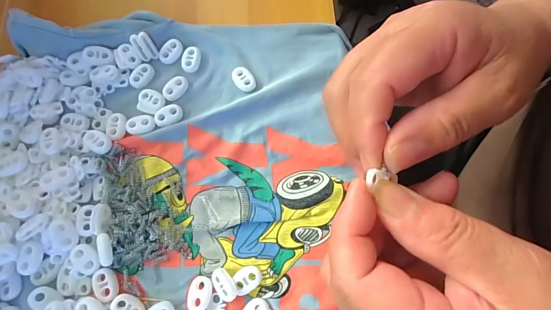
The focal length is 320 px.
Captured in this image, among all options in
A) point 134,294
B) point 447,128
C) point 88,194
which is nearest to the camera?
point 447,128

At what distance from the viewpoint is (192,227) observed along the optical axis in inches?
8.91

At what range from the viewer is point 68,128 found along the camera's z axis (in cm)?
24.8

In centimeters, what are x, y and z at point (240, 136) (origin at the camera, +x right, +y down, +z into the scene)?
(-2.6, -1.4, 24.0)

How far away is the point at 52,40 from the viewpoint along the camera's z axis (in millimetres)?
251

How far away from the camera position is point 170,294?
215 millimetres

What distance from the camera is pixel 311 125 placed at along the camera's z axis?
0.793ft

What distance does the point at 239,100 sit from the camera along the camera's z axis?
0.812 feet

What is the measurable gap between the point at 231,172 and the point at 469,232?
161mm

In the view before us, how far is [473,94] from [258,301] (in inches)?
6.80

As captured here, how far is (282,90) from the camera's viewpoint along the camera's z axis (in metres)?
0.250

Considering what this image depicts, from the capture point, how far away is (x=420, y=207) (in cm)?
12.3

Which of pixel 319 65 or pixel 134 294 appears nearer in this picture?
pixel 134 294

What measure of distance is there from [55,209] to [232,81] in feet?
0.523

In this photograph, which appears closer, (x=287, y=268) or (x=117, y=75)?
(x=287, y=268)

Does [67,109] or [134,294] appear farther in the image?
[67,109]

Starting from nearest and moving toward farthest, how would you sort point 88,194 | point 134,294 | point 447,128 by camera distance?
point 447,128 < point 134,294 < point 88,194

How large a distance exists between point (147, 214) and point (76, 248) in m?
0.052

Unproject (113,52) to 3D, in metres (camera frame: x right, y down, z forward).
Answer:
(-0.133, -0.084, 0.260)

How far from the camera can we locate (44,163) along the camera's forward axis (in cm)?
23.8

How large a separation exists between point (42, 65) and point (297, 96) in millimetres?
206

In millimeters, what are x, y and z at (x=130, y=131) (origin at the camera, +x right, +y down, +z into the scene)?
(-114, -18, 246)

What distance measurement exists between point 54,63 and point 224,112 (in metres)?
0.146
